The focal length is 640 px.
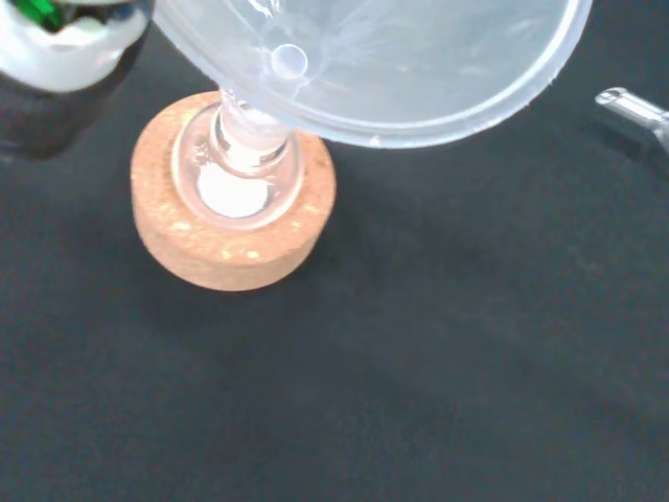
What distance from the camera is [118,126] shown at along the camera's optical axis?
0.275m

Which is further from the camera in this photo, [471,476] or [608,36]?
[608,36]

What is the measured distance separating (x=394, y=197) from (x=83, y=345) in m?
0.147

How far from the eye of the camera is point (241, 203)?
23.4cm

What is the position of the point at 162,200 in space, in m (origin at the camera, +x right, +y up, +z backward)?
(-0.063, 0.019, -0.231)

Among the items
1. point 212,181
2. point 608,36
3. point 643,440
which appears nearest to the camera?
point 212,181

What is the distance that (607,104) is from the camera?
1.159ft

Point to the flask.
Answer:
[239, 173]

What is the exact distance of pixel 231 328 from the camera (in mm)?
251

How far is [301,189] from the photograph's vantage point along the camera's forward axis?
0.816ft

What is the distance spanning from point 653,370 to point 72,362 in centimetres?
24.6

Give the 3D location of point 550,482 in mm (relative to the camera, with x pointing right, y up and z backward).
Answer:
(85, -92, -257)

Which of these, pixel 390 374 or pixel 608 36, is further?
pixel 608 36

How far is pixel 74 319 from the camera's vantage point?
0.238 m

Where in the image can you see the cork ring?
[224, 251]

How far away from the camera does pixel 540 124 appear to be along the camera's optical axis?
1.106ft

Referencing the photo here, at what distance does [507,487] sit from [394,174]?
0.472 feet

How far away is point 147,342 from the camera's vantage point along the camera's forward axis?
0.241 m
